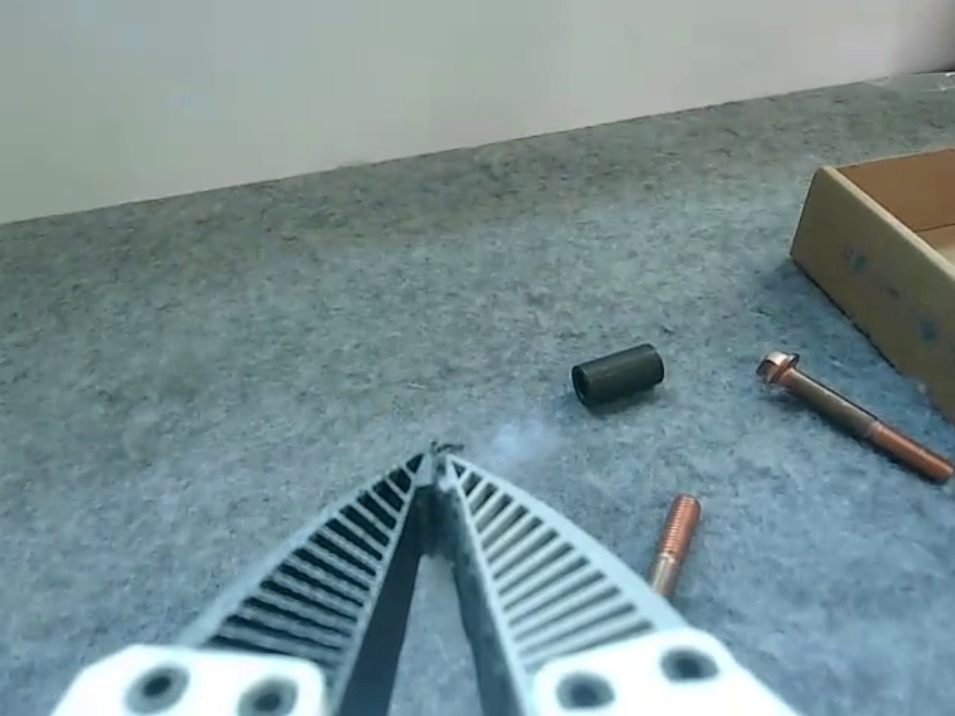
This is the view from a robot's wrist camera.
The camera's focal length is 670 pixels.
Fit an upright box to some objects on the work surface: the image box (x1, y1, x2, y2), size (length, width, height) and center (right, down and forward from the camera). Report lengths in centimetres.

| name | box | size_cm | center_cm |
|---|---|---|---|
| black cylinder | [572, 343, 664, 407] | [3.6, 1.5, 1.6] | [5.8, 0.9, 27.9] |

